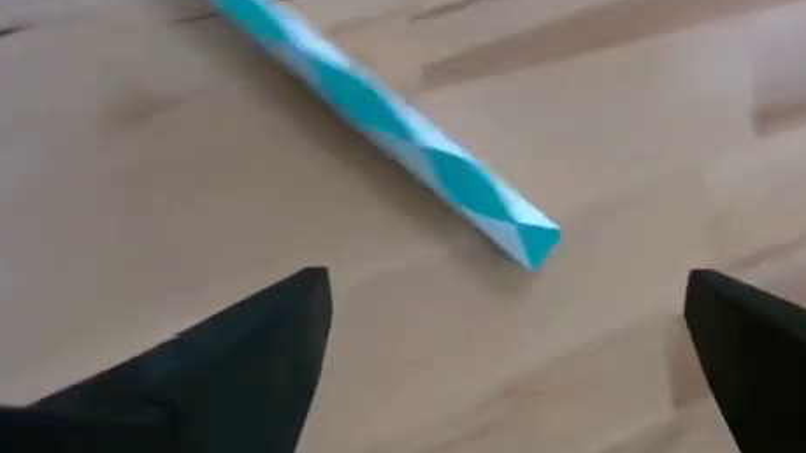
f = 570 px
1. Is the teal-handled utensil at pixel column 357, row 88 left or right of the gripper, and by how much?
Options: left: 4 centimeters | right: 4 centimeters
left: 4 centimeters
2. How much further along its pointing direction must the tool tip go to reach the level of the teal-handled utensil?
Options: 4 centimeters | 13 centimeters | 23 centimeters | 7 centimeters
4 centimeters
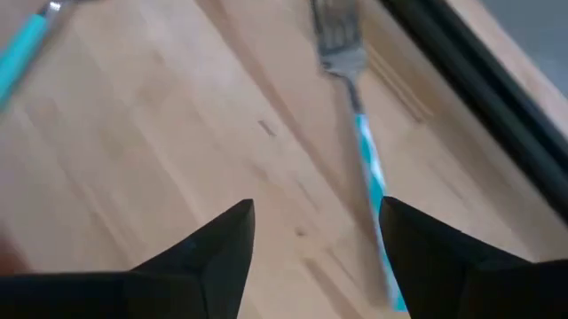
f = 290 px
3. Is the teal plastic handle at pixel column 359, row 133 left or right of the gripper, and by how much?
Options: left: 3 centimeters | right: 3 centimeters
right: 3 centimeters
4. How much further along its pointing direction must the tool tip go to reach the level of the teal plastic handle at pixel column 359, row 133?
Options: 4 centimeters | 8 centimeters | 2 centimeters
8 centimeters
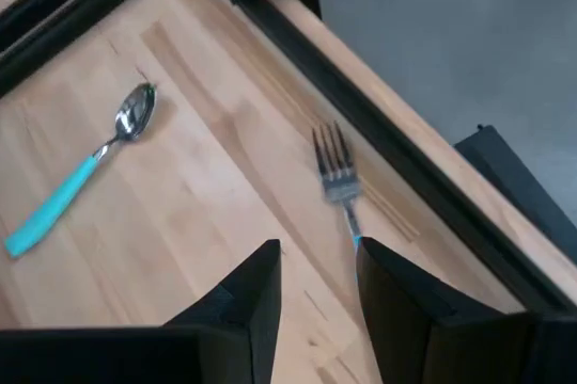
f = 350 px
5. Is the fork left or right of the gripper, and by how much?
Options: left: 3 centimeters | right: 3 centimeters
right: 3 centimeters
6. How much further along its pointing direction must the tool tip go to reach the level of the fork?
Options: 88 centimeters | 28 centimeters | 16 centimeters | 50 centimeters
16 centimeters
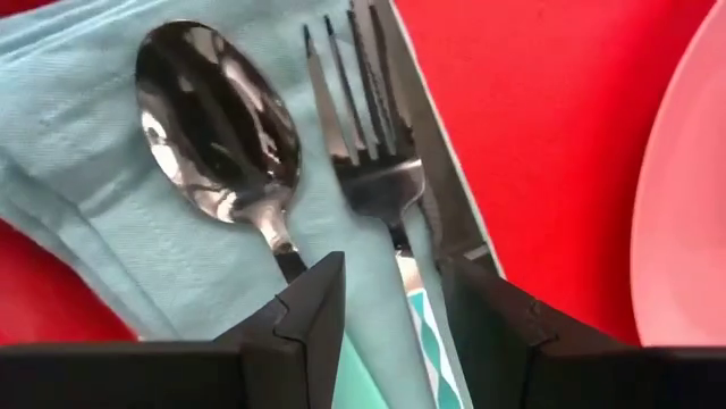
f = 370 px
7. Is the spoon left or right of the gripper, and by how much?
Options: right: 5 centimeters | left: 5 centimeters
left: 5 centimeters
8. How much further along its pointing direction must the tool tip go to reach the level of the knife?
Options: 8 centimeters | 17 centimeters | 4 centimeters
4 centimeters
